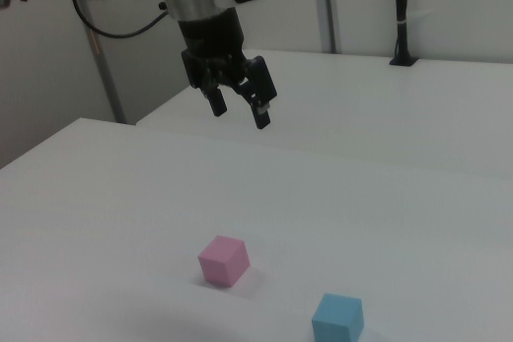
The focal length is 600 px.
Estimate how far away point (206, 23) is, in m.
0.744
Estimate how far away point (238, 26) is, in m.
0.769
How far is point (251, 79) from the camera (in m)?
0.767
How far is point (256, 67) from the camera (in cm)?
76.4
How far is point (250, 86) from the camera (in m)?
0.798
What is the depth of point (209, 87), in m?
0.845
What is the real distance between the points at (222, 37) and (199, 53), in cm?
3.7
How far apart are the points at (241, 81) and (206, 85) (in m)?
0.059
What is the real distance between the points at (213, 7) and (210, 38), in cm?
4.2
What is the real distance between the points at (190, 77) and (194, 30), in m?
0.126
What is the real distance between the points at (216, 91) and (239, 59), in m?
0.102
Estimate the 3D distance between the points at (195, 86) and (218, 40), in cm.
12.9
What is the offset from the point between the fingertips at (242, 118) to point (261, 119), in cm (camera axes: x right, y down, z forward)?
3.2, 0.6, -4.4
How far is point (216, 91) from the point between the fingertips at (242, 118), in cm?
5.7
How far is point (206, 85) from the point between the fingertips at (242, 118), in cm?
6.9
